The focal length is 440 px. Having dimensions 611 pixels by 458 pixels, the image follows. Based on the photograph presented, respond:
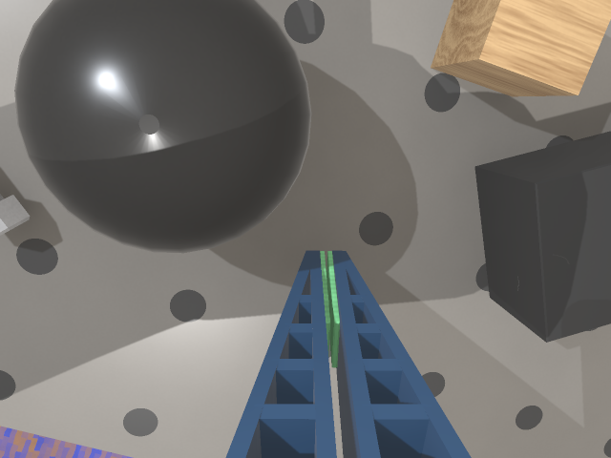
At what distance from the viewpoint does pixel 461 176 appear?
14.8 centimetres

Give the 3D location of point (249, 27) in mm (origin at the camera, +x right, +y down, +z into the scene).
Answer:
(-10, -37, 80)

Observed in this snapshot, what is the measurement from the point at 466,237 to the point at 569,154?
4.0cm

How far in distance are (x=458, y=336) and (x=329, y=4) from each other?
4.79 inches

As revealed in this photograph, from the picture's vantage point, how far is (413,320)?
0.160 metres

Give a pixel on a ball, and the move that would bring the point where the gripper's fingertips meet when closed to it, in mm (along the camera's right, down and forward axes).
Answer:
(163,116), offset (-29, -32, -68)

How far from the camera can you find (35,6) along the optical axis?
118 millimetres

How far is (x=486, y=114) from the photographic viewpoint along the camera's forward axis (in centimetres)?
14.3

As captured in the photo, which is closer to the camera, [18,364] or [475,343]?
[18,364]

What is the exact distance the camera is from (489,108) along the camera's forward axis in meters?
0.143

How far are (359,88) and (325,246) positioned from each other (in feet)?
0.169

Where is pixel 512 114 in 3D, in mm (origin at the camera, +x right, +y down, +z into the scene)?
(67, -37, 144)

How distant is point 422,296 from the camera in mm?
158

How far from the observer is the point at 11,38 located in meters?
0.119

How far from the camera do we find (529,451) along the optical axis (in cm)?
18.5

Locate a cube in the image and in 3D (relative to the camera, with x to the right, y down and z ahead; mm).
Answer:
[523,44], at (54, -45, 109)

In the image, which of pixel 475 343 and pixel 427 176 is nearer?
pixel 427 176

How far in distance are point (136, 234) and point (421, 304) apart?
108 mm
